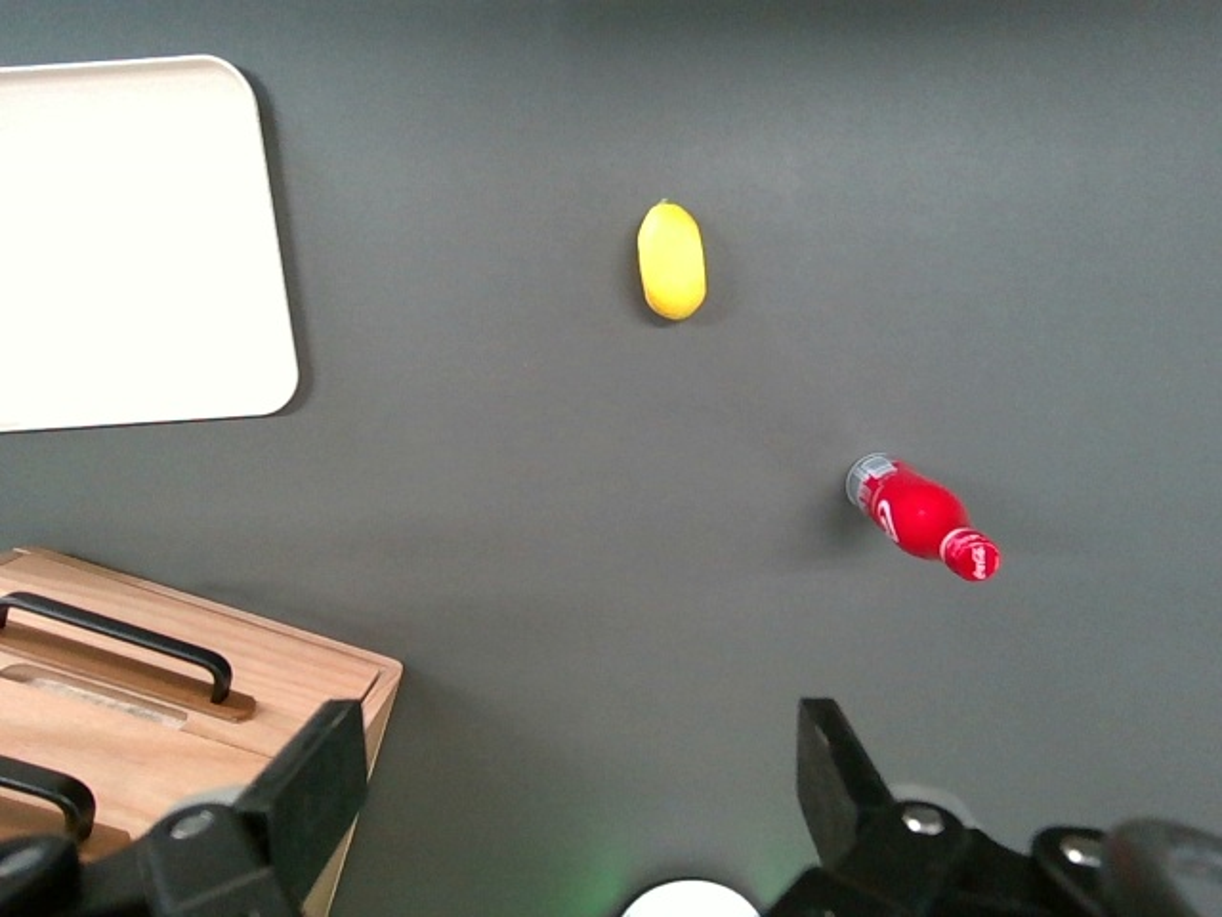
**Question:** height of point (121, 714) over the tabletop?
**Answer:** 17.1cm.

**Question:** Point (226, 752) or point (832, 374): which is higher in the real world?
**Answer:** Point (226, 752).

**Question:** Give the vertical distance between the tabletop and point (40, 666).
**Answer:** 15.0cm.

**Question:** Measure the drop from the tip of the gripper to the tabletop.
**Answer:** 44.3cm.

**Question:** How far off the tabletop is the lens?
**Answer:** 58.3cm.

